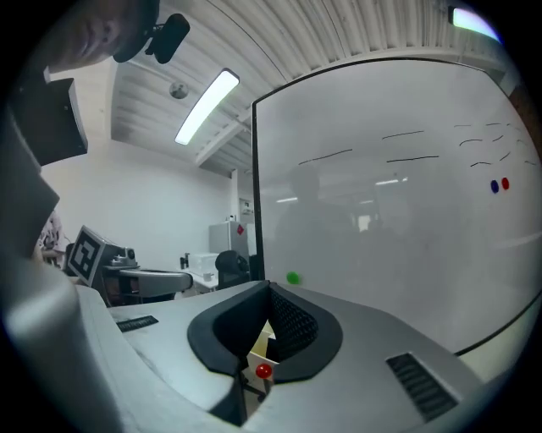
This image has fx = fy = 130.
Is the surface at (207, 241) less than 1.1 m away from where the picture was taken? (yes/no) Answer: No.
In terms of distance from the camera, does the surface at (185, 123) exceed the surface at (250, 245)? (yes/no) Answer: No.
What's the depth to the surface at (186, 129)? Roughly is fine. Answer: 1.3 m.
